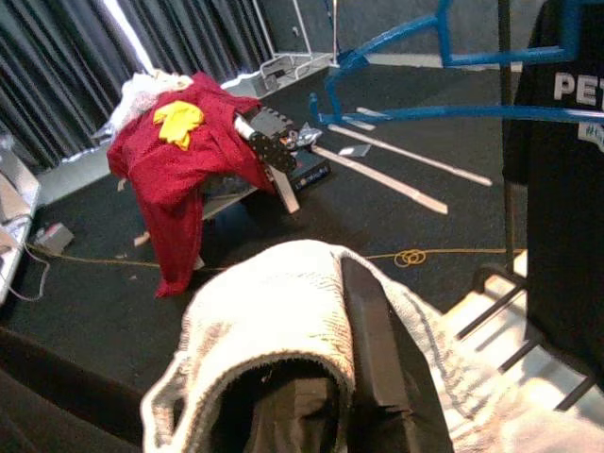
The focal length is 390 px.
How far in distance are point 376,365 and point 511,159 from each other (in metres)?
0.696

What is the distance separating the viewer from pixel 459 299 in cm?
101.5

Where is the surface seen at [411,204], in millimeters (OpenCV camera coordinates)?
(376, -80, 1356)

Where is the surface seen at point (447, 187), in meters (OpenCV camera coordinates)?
(0.511, -0.142, 1.375)

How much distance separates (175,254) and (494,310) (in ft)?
3.130

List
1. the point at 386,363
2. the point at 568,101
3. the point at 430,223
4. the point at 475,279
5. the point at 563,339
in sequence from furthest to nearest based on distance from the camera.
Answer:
the point at 430,223, the point at 475,279, the point at 563,339, the point at 568,101, the point at 386,363

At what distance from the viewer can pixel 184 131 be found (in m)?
1.298

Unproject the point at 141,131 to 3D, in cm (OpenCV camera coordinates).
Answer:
(-59.6, -34.5, 138.2)

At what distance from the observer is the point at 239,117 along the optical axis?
1249mm

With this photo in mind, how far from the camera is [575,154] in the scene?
1.801ft

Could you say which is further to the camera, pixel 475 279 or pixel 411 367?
pixel 475 279

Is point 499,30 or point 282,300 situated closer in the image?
point 282,300

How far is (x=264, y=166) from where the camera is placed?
4.084 ft

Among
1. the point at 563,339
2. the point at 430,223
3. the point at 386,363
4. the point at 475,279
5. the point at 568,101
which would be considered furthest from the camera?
the point at 430,223

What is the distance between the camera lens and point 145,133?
1343mm

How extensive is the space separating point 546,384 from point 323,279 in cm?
95.7

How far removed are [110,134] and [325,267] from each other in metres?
1.775

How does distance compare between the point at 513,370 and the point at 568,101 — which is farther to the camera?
the point at 513,370

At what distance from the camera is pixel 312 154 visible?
1.862 m

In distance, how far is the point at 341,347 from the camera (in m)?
0.070

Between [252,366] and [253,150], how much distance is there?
1.177m

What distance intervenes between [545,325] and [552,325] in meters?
0.020

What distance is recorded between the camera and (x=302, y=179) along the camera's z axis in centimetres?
162.0
